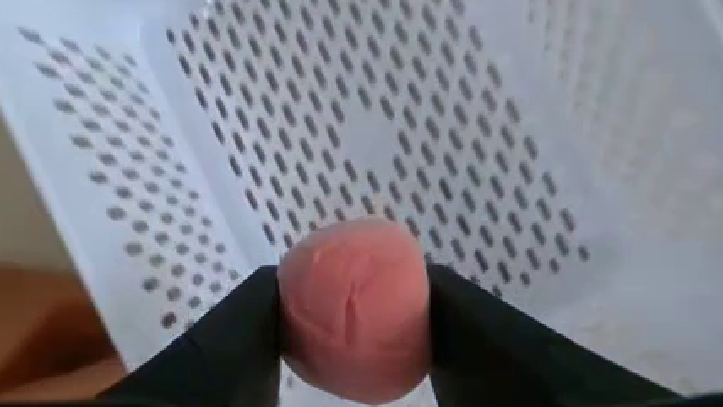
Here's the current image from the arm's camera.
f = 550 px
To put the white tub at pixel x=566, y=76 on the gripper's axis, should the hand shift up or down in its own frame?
up

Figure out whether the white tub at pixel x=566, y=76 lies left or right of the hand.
right

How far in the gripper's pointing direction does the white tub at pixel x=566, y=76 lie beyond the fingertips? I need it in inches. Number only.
3.5

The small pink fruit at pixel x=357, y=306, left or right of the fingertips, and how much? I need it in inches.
left 0.1

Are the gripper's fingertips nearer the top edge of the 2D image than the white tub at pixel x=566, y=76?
no

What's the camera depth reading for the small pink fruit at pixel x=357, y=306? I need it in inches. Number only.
3.4

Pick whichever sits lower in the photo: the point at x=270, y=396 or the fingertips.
the point at x=270, y=396

